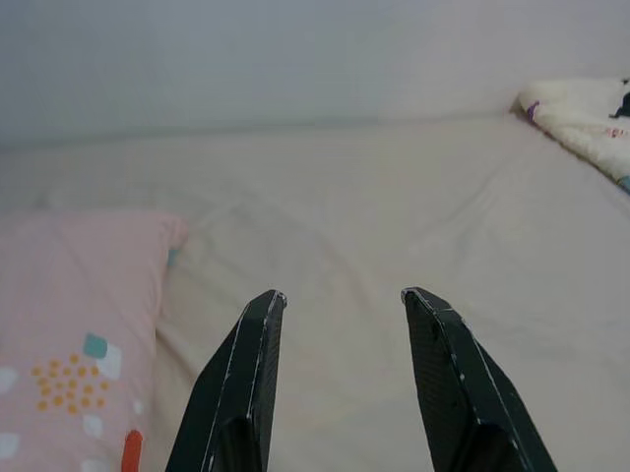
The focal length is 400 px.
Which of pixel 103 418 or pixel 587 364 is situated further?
pixel 587 364

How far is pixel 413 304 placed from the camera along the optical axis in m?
0.108

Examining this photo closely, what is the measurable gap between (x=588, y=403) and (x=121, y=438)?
0.480 meters

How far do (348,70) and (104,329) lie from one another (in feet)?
2.311

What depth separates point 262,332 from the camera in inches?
3.37

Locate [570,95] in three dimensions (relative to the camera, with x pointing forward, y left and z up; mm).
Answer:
(978, -613, 342)

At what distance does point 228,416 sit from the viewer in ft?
0.220

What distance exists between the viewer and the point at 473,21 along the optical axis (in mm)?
862

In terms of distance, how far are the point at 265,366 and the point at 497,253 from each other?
24.64 inches

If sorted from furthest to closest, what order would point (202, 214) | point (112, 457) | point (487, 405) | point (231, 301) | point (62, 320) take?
point (202, 214)
point (231, 301)
point (62, 320)
point (112, 457)
point (487, 405)

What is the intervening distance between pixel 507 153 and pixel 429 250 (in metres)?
0.402

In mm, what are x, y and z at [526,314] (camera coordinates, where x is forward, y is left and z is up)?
(540, -278, -105)

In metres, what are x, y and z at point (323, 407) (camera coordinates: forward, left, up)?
(0.429, -0.005, -0.183)

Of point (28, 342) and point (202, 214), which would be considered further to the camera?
point (202, 214)

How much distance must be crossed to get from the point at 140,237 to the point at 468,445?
0.502 meters

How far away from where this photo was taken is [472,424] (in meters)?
0.069

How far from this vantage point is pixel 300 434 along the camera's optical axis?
40.9cm

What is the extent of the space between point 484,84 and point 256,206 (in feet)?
2.181

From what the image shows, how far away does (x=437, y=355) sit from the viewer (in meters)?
0.087

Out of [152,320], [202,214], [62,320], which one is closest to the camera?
[62,320]

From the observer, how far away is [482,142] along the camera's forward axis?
2.972 ft

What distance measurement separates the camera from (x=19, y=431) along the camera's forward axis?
11.26 inches
